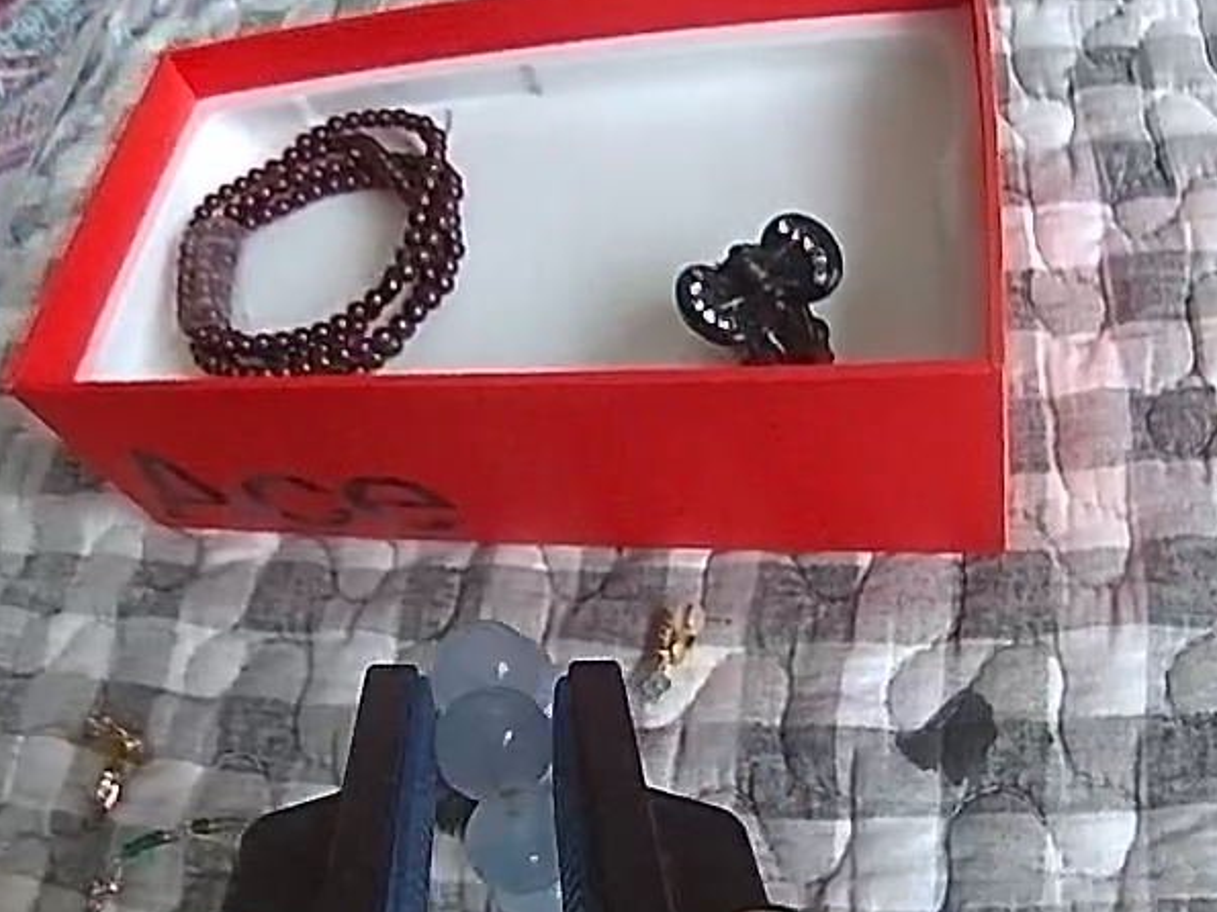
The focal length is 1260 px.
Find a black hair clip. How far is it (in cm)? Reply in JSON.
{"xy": [757, 299], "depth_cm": 18.6}
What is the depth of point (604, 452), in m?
0.203
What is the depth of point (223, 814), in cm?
22.6
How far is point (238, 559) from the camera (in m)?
0.264
